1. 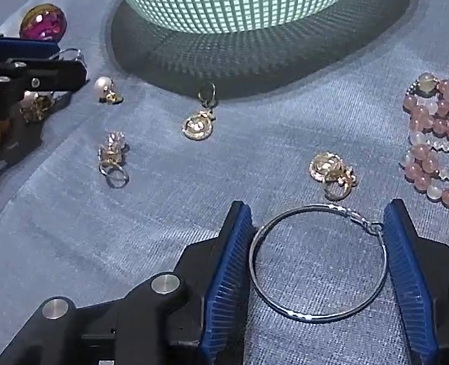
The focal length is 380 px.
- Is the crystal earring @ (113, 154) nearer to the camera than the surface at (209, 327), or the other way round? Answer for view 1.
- The surface at (209, 327).
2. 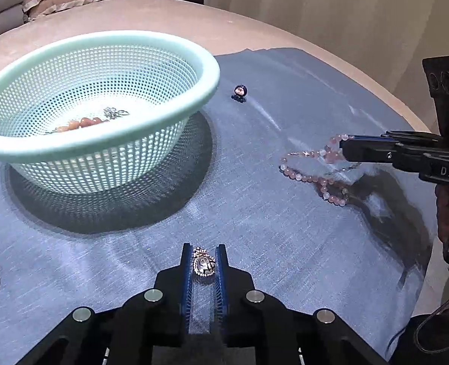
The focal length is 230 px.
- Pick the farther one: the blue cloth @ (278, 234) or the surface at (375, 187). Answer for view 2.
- The surface at (375, 187).
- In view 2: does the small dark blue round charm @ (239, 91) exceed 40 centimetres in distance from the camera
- No.
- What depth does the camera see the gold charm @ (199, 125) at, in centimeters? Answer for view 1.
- 17.0 centimetres.
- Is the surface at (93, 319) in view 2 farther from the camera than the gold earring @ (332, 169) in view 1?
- No.
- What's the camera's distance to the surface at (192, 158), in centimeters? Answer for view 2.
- 20.4 centimetres.
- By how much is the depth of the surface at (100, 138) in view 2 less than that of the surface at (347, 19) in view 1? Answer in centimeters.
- 9.8 centimetres.
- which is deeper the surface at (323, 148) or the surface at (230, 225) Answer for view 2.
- The surface at (323, 148).
